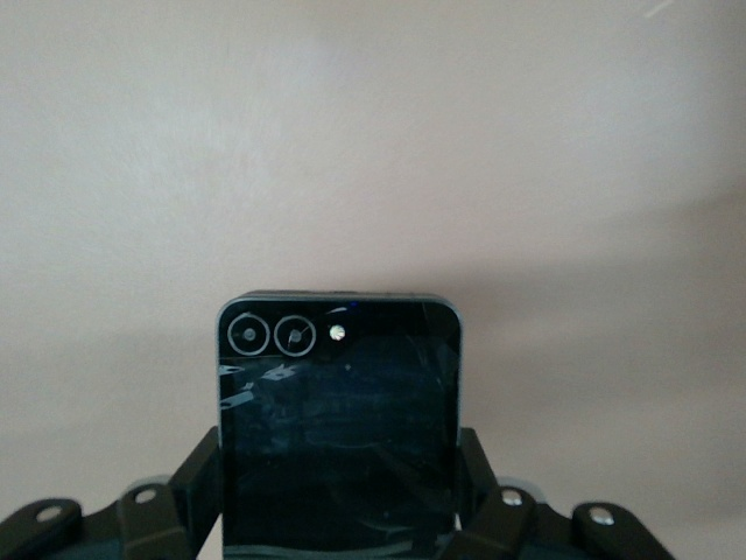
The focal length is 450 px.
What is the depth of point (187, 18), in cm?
22.7
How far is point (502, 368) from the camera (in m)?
0.26
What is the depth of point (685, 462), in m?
0.28
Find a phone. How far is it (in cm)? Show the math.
Location: (338, 382)
Edges: (219, 425), (458, 425)
Size in the image = 458 - 219 = 239 px
Real size ~ 7.3 cm
Depth = focal length * real size / size in the image = 450 * 7.3 / 239 = 13.7 cm
